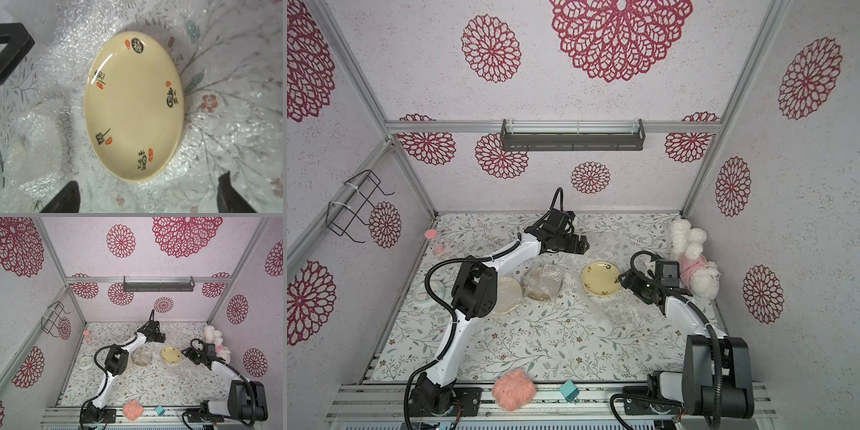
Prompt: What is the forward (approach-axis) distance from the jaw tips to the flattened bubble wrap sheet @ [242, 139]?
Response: Around 0.051 m forward.

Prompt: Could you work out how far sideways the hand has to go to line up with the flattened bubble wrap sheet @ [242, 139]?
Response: I'd say 0.073 m to the right.

